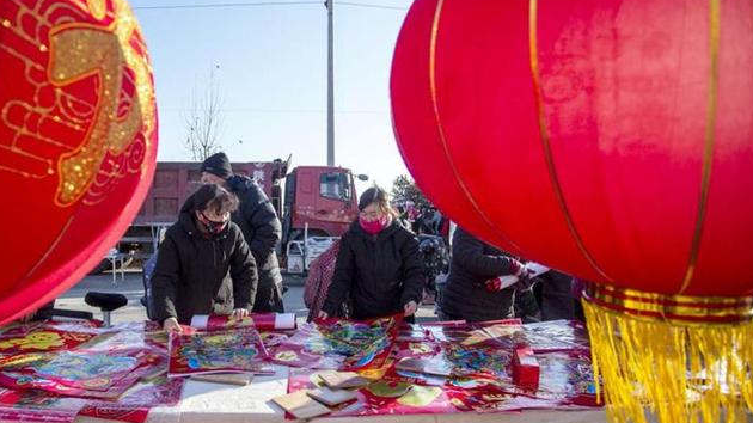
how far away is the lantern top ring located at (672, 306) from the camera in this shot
1.42 m
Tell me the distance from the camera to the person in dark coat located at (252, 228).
4.28 m
